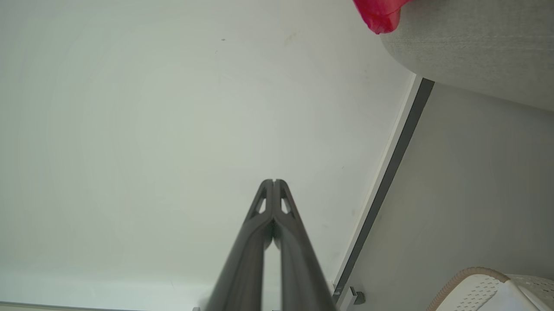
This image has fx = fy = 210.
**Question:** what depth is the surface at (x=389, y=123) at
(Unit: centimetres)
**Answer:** 65.0 centimetres

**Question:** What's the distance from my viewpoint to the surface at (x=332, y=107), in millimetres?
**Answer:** 612 millimetres

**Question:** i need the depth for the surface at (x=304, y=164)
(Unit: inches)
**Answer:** 27.7 inches

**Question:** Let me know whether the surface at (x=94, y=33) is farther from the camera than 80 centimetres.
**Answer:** no

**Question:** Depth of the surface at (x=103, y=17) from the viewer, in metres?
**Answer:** 0.464 metres

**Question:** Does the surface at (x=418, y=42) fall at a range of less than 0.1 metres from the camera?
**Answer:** no

